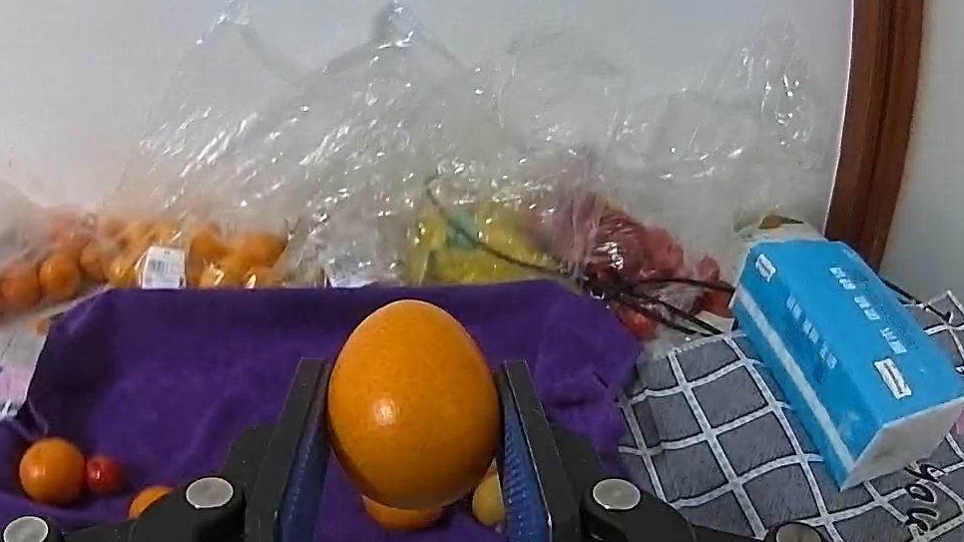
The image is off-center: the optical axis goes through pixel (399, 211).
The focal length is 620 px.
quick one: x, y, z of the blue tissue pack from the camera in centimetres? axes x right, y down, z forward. (22.8, 8.6, 23.2)
